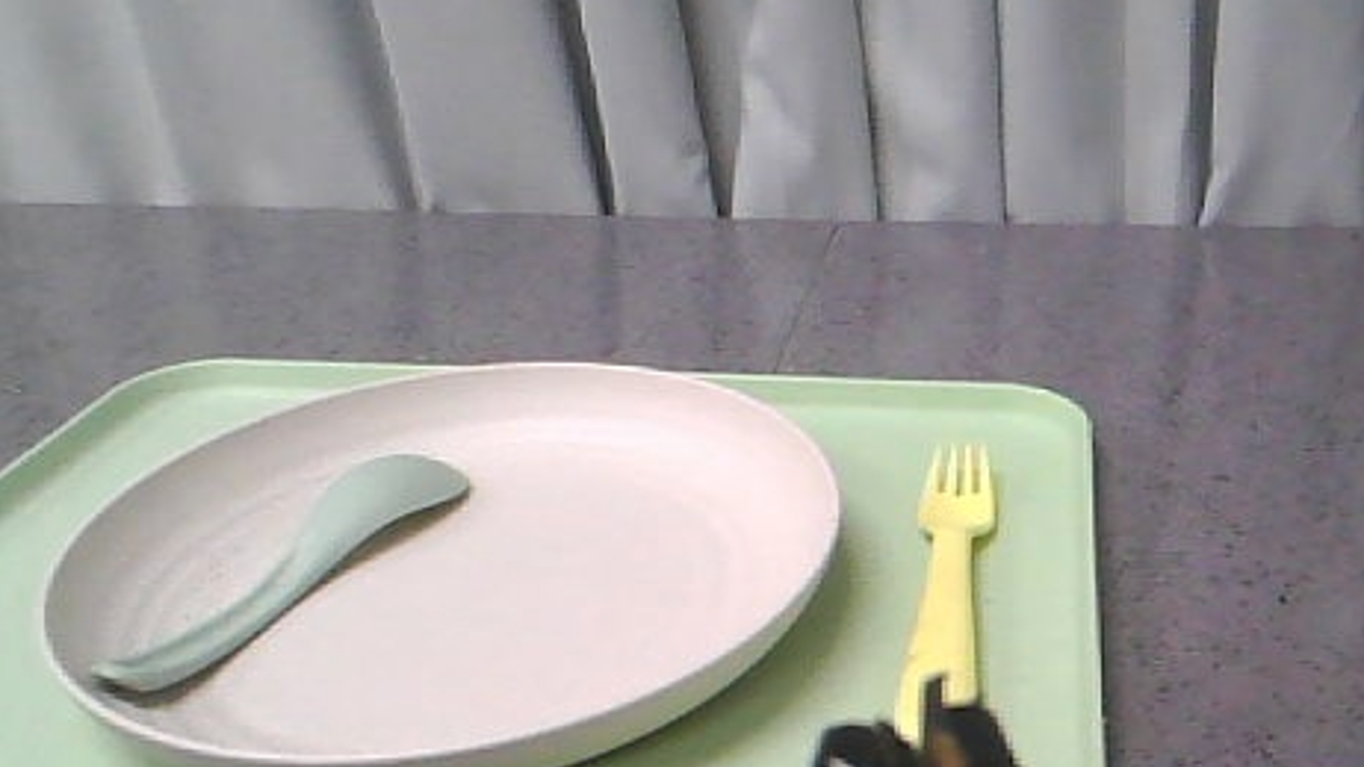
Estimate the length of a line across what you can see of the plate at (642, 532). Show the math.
Actual size ≈ 21.7 cm
Edges: (54, 660), (839, 504)
Size in the image = √((839 − 54)² + (660 − 504)²) = 800 px
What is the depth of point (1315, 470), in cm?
52.3
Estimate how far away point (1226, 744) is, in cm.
38.7
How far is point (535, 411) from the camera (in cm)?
53.4
